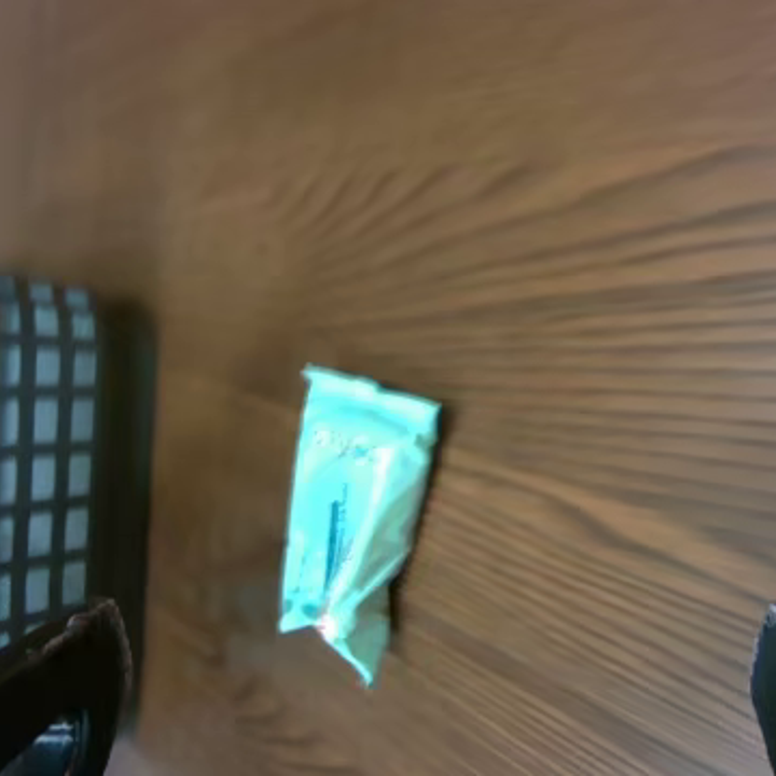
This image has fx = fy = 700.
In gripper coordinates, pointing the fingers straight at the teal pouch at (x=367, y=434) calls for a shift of 0.030 meters to the left and 0.073 meters down.
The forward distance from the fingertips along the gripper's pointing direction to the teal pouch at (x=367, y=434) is 0.193 meters.
